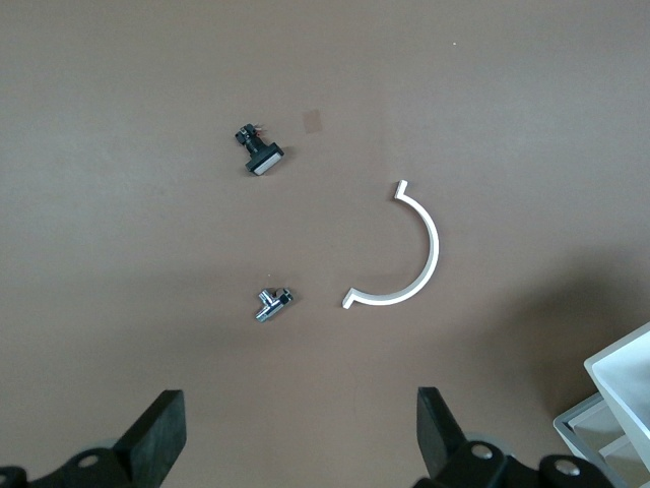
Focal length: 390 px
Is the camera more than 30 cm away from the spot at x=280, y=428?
yes
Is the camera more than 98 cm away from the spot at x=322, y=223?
no
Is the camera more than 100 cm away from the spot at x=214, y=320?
no
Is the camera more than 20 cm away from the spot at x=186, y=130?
yes
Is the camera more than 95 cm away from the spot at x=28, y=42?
no
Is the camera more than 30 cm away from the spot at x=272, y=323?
yes
